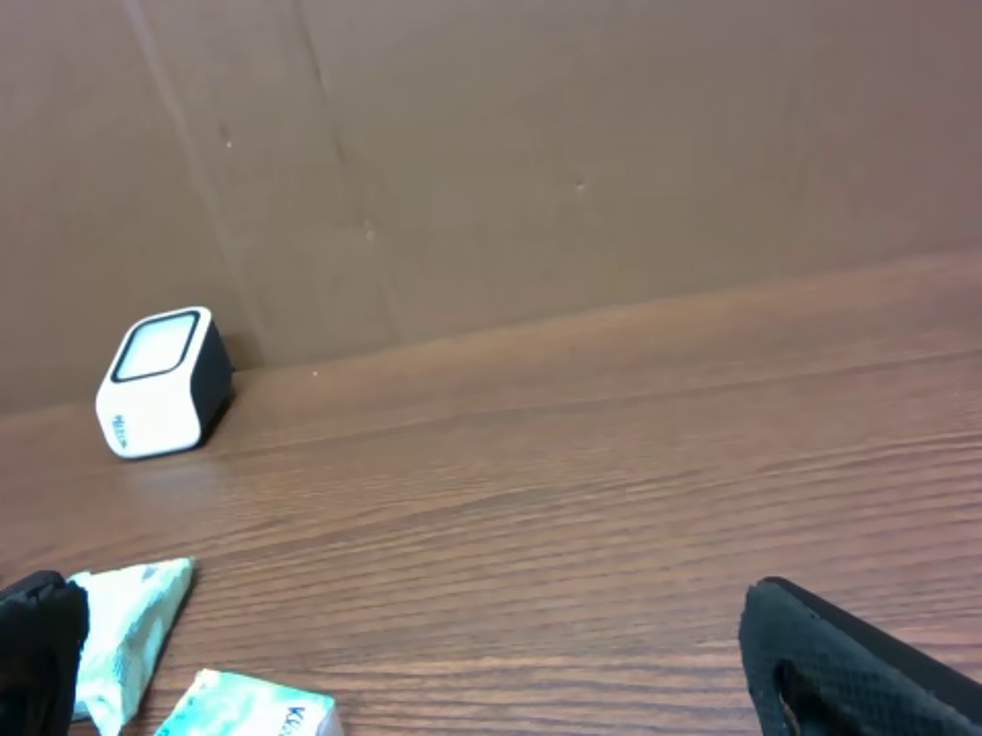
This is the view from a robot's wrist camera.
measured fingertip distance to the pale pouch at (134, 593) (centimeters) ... 34.0
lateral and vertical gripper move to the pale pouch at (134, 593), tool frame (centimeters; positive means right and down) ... (-16.8, 20.3)
